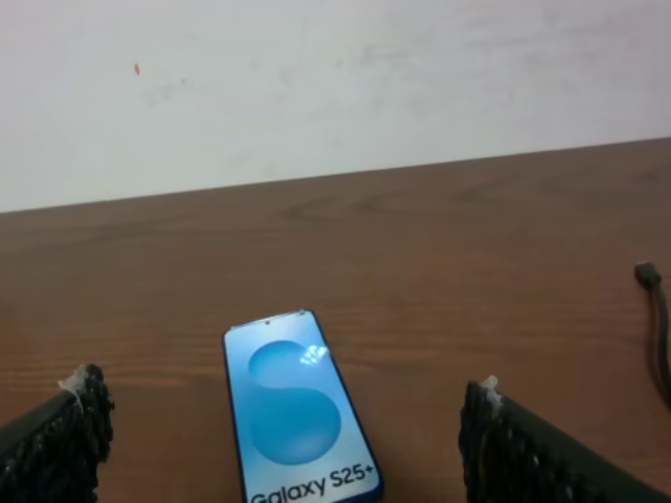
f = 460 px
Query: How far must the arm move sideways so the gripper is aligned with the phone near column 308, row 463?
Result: 0.011m right, approximately.
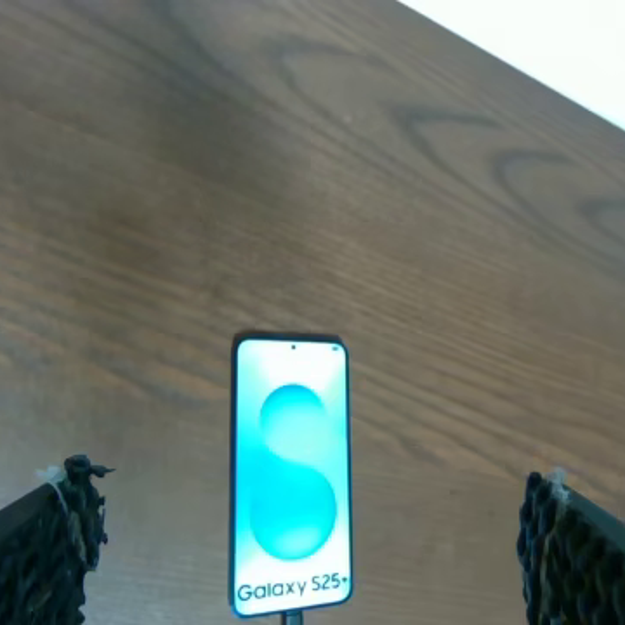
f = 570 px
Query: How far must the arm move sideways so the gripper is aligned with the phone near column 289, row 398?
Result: 0.016m left, approximately.
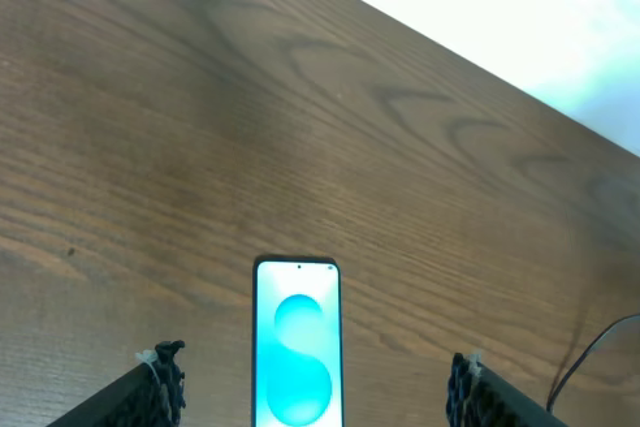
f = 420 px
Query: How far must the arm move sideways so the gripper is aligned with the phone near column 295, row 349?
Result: 0.018m left, approximately.
